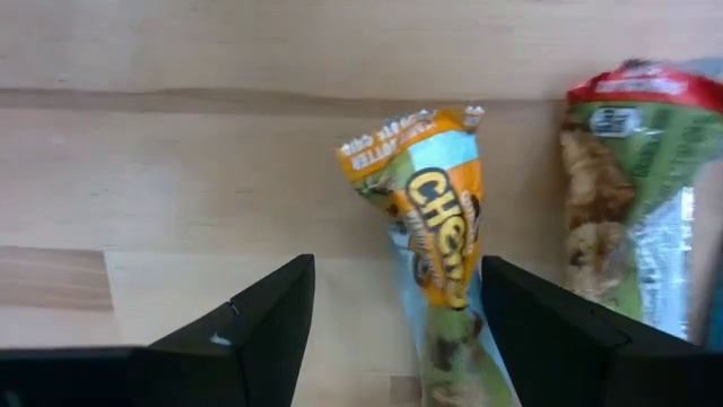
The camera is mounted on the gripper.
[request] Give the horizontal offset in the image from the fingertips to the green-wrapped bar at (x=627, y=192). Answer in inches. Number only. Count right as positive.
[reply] +2.3
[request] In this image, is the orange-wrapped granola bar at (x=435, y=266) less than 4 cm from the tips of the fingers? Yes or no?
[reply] yes
